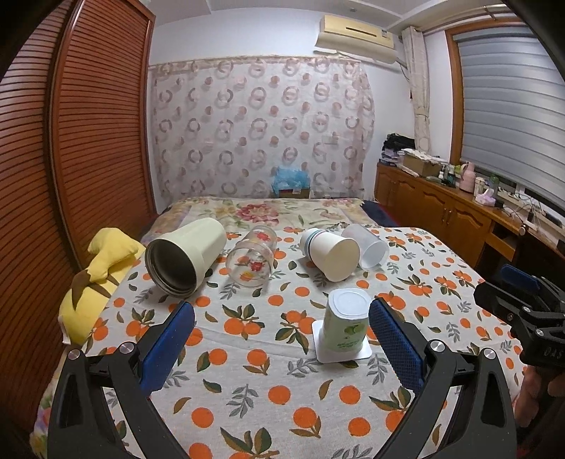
Where in the image can you see a pale green yoghurt cup?
=> (346, 326)
Locate a flowered bedspread and estimate the distance from the camera (inches).
=> (268, 211), 53 in
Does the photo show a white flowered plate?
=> No.
Does the width of the white paper cup @ (332, 252) exceed 5.1 in?
=> No.
Give a pixel on a frosted plastic cup, and its distance along the optical axis in inches.
=> (367, 247), 13 in
